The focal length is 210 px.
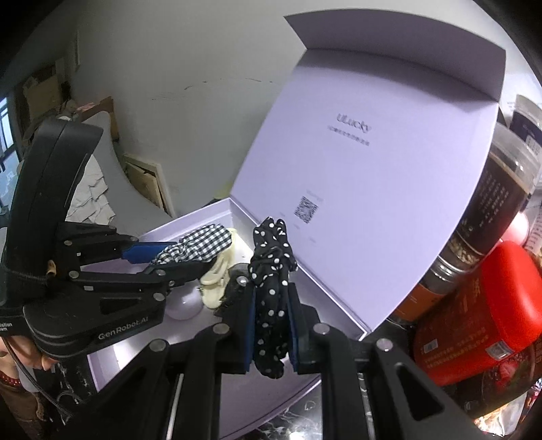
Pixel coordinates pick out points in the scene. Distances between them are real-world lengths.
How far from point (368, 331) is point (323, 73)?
0.25m

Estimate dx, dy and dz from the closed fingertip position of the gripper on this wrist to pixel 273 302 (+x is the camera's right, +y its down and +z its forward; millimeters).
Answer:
(1, -2, -26)

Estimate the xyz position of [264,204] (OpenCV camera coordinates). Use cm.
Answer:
(-0.5, -3.1, 22.2)

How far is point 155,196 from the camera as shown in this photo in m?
0.78

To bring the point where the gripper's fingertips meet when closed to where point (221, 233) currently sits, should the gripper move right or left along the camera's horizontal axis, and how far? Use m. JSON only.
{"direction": "left", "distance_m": 0.046}

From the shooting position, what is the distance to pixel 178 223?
0.24 m

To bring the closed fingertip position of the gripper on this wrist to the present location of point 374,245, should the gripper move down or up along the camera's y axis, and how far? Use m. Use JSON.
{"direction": "up", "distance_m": 0.028}

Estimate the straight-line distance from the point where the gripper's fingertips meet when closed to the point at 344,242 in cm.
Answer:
7.4

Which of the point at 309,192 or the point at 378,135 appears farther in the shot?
the point at 309,192

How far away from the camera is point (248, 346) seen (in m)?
0.07

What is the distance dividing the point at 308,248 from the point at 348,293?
0.05m

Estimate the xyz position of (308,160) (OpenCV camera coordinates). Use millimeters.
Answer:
(37, -69, 184)

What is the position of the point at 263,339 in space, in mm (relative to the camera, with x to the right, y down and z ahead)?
(-3, 52, 94)

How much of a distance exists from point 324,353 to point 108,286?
115mm

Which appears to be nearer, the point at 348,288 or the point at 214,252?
the point at 348,288

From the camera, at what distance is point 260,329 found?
96mm

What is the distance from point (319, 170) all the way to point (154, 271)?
0.16 m

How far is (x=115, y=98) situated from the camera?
607mm

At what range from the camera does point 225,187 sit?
0.53 metres

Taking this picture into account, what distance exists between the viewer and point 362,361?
64 millimetres

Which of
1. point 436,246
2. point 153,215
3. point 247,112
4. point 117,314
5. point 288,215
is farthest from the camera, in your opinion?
point 153,215

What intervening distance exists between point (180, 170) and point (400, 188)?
2.114ft

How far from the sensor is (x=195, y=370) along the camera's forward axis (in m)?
0.05

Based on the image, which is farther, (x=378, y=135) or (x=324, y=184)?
(x=324, y=184)

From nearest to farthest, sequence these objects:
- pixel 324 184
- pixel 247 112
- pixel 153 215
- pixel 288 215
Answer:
pixel 324 184, pixel 288 215, pixel 247 112, pixel 153 215

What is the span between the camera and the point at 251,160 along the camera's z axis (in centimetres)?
23.8

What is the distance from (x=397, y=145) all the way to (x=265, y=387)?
0.24m
